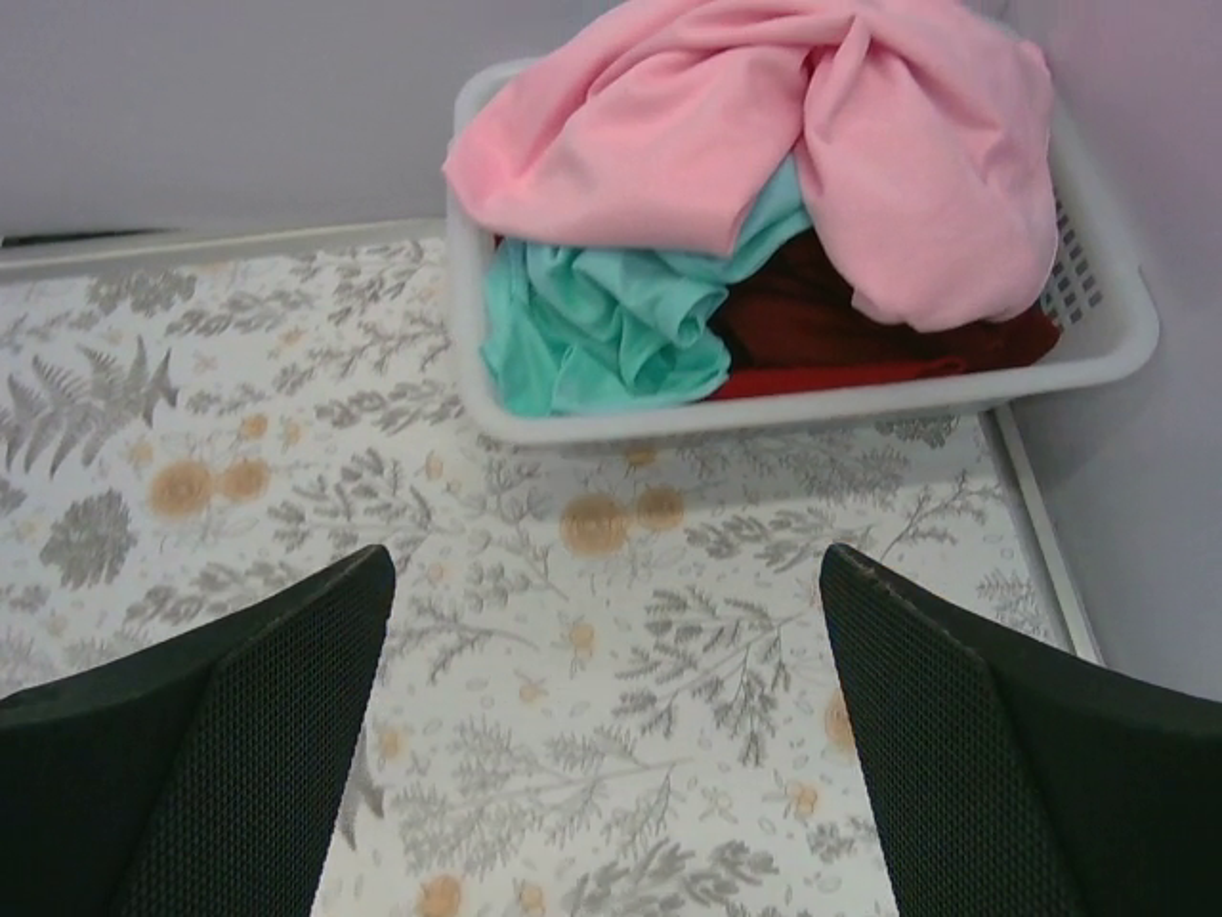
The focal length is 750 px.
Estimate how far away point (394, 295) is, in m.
0.522
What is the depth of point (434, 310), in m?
0.515
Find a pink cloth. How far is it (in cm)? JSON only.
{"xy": [642, 138], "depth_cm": 33.0}
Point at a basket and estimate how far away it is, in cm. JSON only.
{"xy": [1096, 297], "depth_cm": 38.5}
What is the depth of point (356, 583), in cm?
12.8
